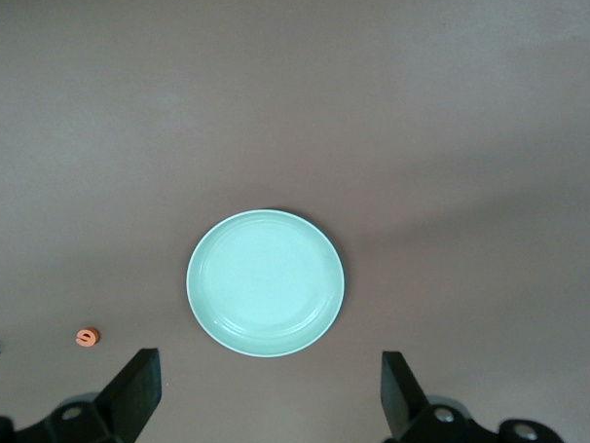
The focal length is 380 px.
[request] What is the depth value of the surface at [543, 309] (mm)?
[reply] Roughly 509 mm
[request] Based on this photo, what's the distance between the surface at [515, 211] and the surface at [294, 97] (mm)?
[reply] Roughly 316 mm
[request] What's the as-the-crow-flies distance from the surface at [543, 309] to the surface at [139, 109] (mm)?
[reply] Roughly 587 mm
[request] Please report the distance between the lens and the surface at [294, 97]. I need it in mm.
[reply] Roughly 445 mm
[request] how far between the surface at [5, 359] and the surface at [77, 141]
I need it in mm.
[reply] Roughly 328 mm
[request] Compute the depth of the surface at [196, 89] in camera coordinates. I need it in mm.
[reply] Roughly 442 mm
